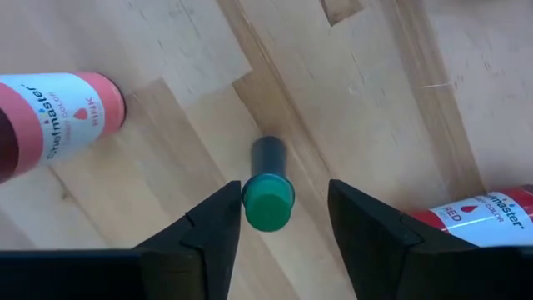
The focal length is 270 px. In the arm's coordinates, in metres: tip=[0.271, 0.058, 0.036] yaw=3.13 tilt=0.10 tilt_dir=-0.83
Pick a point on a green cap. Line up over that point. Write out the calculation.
Green cap: at (269, 190)
Spot straight below the gripper: (290, 196)
Offset right in the picture ~ -0.008 m
Offset up in the picture ~ 0.010 m
Picture right, in the arm's axes = (cos(yaw), sin(yaw)) = (cos(3.13), sin(3.13)) = (-1.000, 0.012)
Picture up, in the arm's axes = (-sin(yaw), cos(yaw)) = (-0.012, -1.000)
Move = offset right * picture right + offset up * picture up = -0.008 * (-1.000, 0.012) + 0.010 * (-0.012, -1.000) = (0.008, -0.010) m
Goal = tip + move = (0.271, 0.058) + (0.008, -0.010) = (0.279, 0.048) m
Distance to move = sqrt(0.008**2 + (-0.010)**2) = 0.013 m
Already lined up (within 0.02 m)? 0.013 < 0.02, so yes
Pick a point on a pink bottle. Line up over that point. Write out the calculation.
Pink bottle: at (62, 107)
Spot straight below the gripper: (290, 196)
Offset right in the picture ~ -0.087 m
Offset up in the picture ~ 0.035 m
Picture right, in the arm's axes = (cos(yaw), sin(yaw)) = (cos(3.13), sin(3.13)) = (-1.000, 0.012)
Picture up, in the arm's axes = (-sin(yaw), cos(yaw)) = (-0.012, -1.000)
Move = offset right * picture right + offset up * picture up = -0.087 * (-1.000, 0.012) + 0.035 * (-0.012, -1.000) = (0.087, -0.036) m
Goal = tip + move = (0.271, 0.058) + (0.087, -0.036) = (0.358, 0.022) m
Distance to move = sqrt(0.087**2 + (-0.036)**2) = 0.094 m
Already lined up (within 0.02 m)? 0.094 >= 0.02, so no
